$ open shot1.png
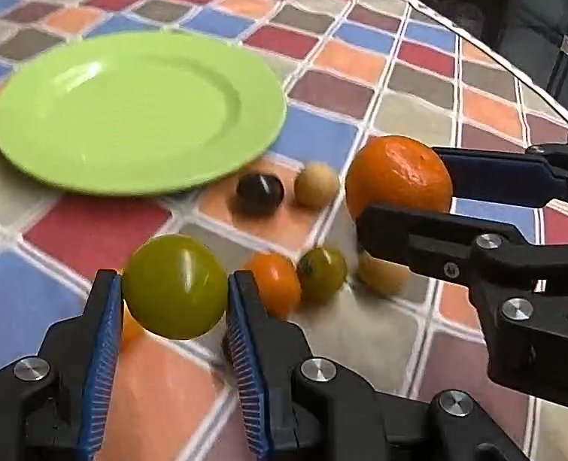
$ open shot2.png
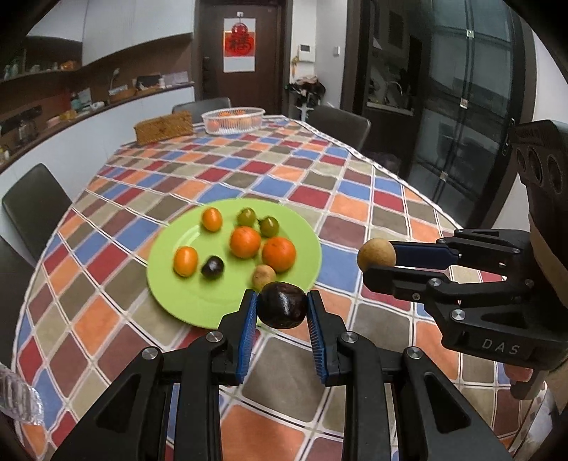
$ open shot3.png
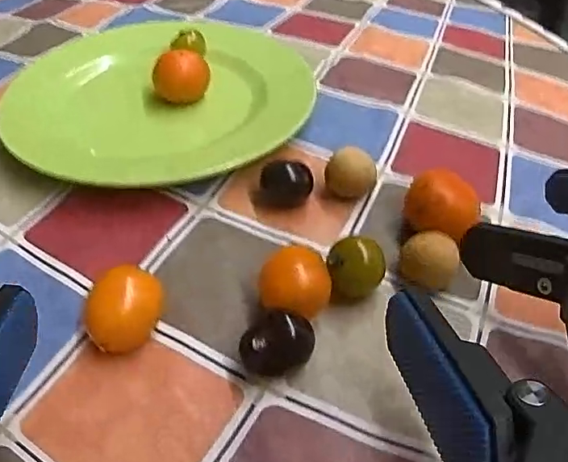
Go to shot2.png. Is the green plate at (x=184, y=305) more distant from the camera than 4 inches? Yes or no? Yes.
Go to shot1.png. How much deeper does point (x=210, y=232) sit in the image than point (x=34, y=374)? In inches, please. 7.6 inches.
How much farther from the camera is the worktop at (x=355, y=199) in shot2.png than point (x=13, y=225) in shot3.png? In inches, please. 6.4 inches.
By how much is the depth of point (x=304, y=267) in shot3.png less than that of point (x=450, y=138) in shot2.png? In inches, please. 28.0 inches.
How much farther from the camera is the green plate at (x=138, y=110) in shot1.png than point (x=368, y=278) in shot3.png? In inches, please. 4.5 inches.
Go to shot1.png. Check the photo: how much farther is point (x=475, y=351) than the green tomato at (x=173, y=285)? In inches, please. 4.8 inches.
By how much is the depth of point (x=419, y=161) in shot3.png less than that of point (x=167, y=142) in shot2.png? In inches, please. 16.1 inches.
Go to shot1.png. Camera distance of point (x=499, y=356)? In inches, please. 3.4 inches.
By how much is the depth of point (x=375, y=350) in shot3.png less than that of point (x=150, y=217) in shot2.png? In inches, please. 5.3 inches.
